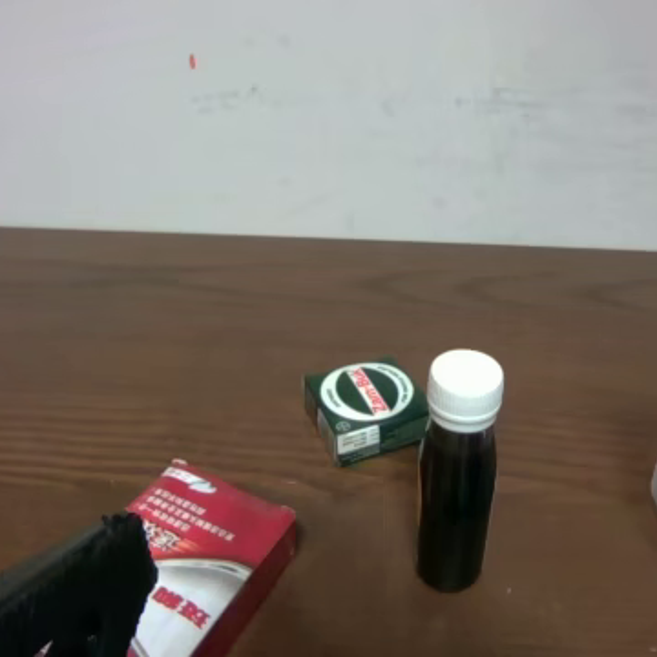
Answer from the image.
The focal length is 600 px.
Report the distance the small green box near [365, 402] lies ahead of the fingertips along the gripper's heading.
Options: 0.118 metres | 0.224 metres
0.224 metres
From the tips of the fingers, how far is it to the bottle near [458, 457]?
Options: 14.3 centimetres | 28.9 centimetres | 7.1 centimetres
14.3 centimetres
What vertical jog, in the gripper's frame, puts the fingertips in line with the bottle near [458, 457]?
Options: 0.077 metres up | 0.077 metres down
0.077 metres down
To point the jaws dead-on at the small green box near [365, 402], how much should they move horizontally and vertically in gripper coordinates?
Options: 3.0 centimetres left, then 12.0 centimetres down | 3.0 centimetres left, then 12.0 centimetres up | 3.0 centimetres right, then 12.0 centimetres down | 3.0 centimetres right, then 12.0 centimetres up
3.0 centimetres left, then 12.0 centimetres down
